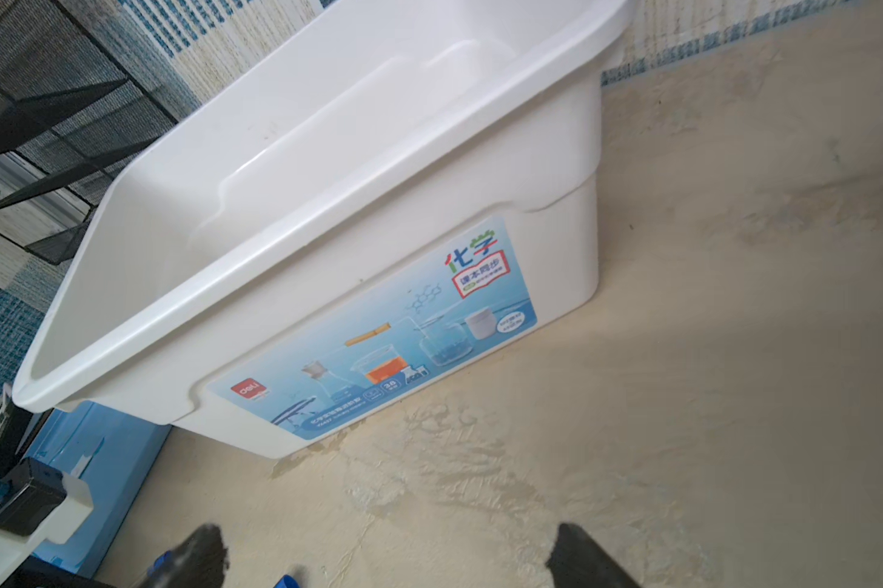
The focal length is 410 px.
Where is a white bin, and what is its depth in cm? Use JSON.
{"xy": [364, 207], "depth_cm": 15.5}
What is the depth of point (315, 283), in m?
0.19
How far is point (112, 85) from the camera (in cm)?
46.4
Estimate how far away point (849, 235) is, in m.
0.22
